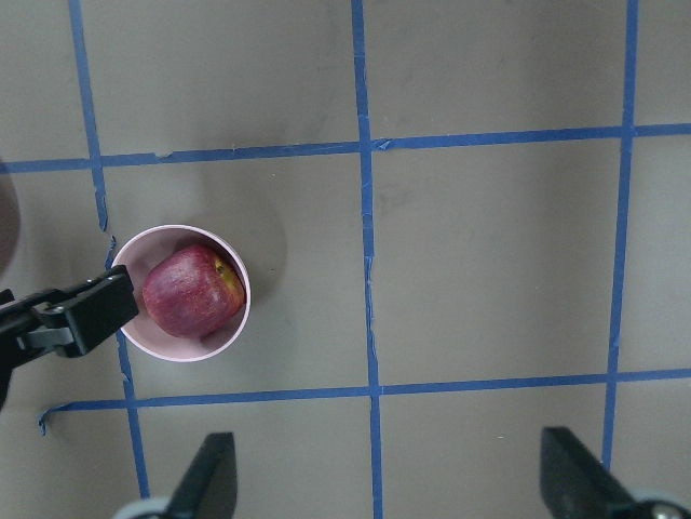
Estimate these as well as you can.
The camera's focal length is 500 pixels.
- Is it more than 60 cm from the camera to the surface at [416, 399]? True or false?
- false
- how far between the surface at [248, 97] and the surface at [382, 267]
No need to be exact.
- around 19 cm
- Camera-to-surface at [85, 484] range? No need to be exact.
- around 52 cm
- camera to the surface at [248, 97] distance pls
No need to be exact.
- around 44 cm
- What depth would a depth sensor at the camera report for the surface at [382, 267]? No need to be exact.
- around 47 cm
